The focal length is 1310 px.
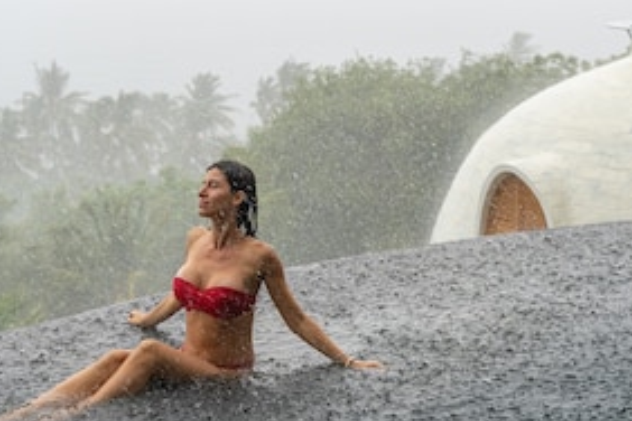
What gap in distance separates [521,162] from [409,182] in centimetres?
1360

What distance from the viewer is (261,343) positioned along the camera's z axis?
5.77 metres

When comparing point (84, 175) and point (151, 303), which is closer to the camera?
point (151, 303)

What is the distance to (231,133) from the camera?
55.6 m

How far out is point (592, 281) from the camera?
22.1ft

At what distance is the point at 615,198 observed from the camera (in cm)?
1325

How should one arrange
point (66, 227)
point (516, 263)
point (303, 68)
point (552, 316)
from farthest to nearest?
point (303, 68)
point (66, 227)
point (516, 263)
point (552, 316)

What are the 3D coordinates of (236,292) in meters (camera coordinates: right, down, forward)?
(-0.30, 0.31, 5.01)

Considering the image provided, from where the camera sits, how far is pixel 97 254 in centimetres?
2701

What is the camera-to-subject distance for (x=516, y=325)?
590 centimetres

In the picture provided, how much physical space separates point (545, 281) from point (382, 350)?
153cm

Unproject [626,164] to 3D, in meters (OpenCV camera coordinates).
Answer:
(3.21, -0.48, 13.44)

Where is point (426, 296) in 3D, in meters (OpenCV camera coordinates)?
(0.55, 0.43, 6.52)

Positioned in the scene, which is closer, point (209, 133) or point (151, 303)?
point (151, 303)

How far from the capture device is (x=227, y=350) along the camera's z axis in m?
5.16

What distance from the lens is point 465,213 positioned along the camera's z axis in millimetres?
14777

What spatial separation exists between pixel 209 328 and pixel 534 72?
23204 mm

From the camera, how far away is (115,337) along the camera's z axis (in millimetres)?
5980

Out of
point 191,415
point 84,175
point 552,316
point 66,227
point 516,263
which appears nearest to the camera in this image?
point 191,415

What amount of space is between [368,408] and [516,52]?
46074 millimetres

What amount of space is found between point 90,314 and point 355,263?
1.65m

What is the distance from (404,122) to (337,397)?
22.7 m

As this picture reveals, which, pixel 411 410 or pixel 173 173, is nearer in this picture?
pixel 411 410
